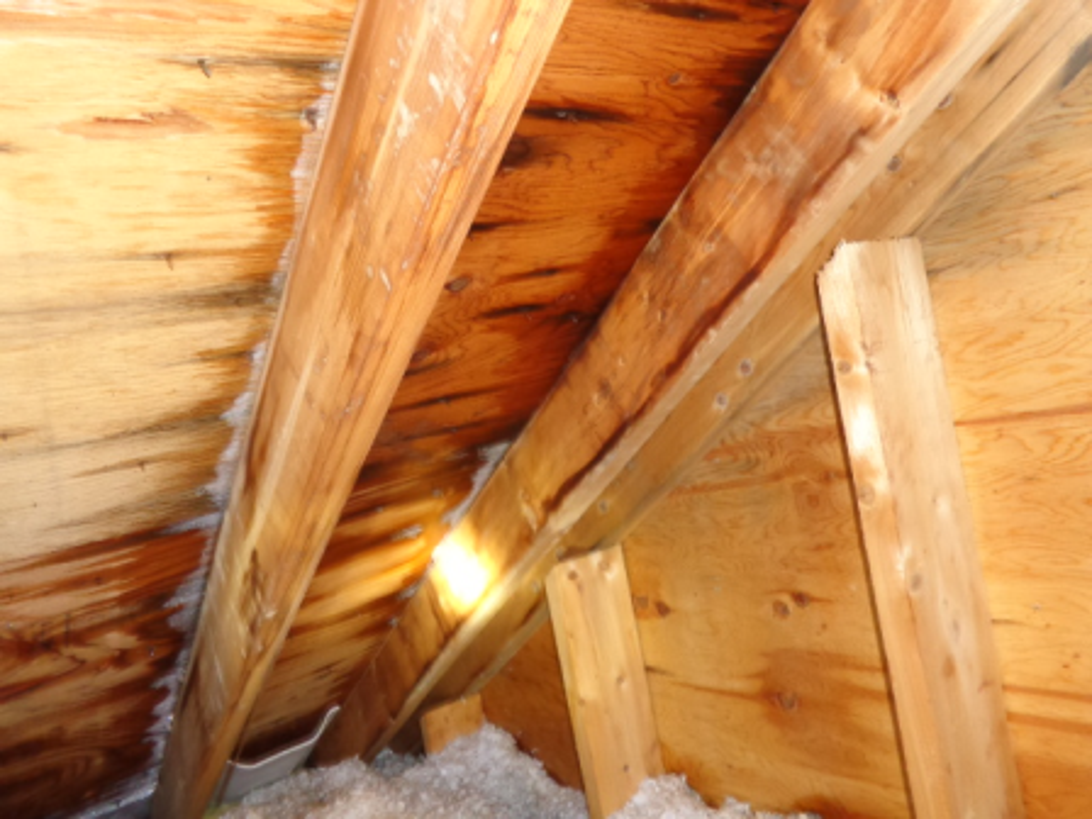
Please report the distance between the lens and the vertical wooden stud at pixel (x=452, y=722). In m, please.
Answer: It's roughly 2.13 m from the lens.
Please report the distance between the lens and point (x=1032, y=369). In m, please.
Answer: It's roughly 1.47 m from the lens.
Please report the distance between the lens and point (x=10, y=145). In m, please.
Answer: It's roughly 1.22 m from the lens.
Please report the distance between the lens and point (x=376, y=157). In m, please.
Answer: It's roughly 1.25 m from the lens.
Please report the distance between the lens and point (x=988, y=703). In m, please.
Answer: It's roughly 1.51 m from the lens.
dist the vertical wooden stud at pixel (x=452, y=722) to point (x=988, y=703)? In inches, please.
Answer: It's about 34 in.
